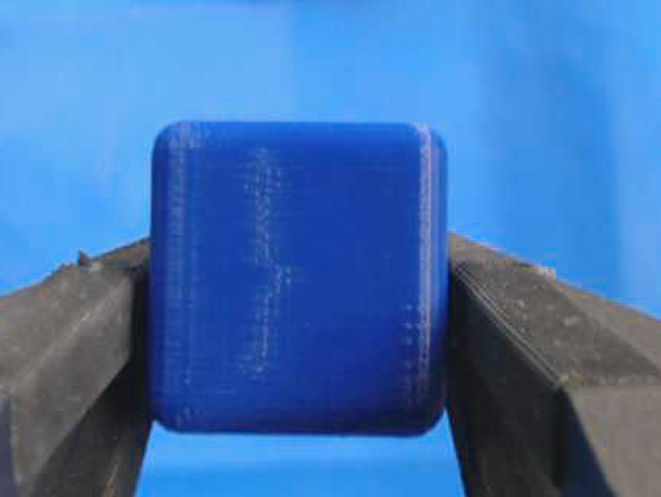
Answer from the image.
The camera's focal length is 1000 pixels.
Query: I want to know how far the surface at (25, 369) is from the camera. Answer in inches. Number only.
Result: 3.8
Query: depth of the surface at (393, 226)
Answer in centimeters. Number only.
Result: 13.1
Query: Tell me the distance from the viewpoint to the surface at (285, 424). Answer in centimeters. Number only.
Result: 12.9
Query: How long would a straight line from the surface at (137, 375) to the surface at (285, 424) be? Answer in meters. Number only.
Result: 0.024
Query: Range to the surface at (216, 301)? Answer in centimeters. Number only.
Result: 13.0
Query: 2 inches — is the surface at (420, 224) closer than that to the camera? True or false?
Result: False
